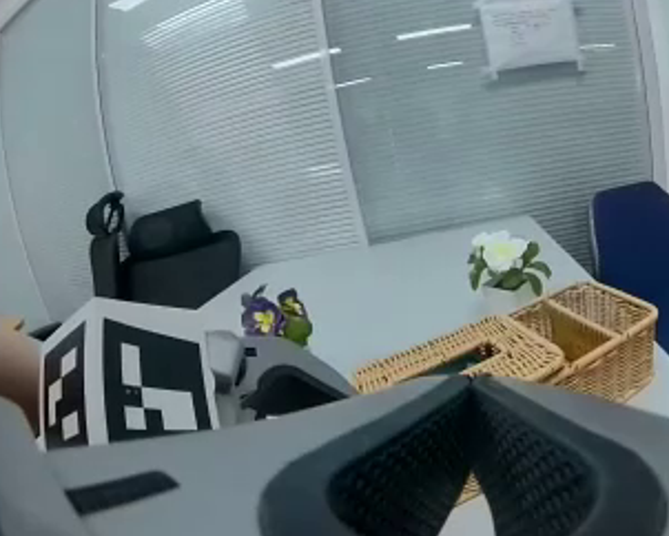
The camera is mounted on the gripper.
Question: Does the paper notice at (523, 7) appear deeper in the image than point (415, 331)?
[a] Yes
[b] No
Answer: [a]

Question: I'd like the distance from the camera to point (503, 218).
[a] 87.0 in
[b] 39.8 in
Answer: [b]

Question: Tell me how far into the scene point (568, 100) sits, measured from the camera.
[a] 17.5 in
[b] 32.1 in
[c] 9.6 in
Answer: [b]

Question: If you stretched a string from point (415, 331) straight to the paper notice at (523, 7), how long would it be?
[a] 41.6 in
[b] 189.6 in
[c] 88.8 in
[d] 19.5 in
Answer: [a]

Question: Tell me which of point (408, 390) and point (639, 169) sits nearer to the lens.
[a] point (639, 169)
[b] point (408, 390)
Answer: [b]

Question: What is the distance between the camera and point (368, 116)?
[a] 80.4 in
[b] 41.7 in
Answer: [b]

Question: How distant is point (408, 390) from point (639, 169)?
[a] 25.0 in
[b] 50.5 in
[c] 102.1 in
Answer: [b]

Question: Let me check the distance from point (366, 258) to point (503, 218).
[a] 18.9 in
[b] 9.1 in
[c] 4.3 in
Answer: [a]

